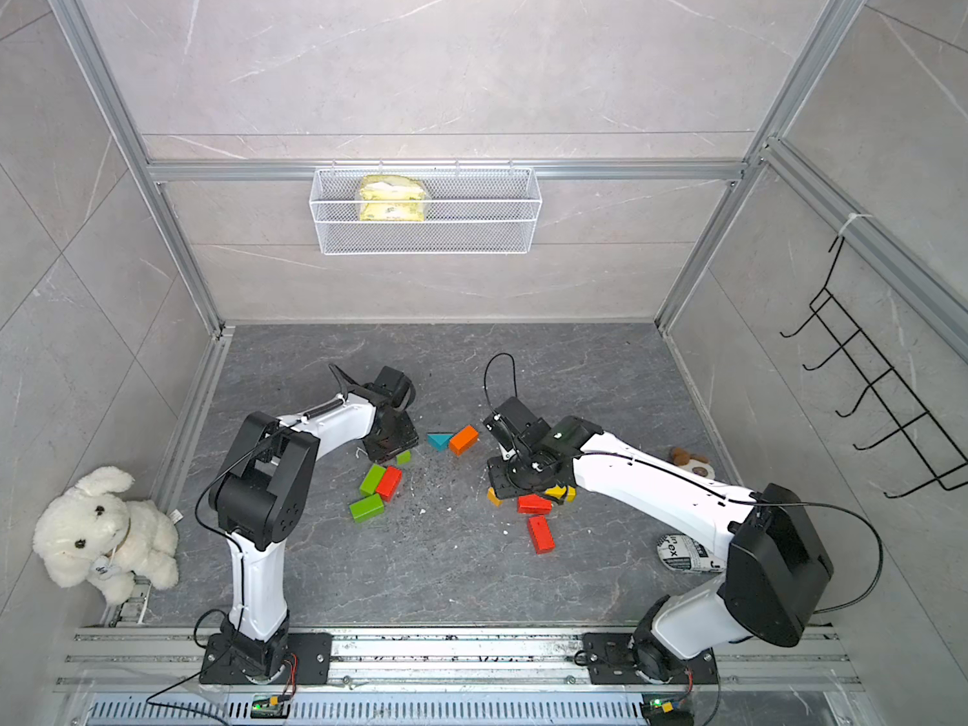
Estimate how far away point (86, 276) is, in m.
0.789
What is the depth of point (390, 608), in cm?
80.4
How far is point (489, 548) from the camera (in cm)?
87.2
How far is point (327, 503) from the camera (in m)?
0.922
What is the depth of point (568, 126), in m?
0.885
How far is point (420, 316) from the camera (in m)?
1.263
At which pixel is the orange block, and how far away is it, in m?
(465, 439), 0.981 m
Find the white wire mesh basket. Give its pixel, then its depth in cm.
(471, 210), 91.6 cm
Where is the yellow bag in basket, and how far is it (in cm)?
(384, 198), 89.2 cm
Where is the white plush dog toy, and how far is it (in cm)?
(90, 533), 71.0 cm
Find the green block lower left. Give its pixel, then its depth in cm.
(361, 510), 88.8 cm
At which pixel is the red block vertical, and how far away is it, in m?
(542, 537), 0.863 m
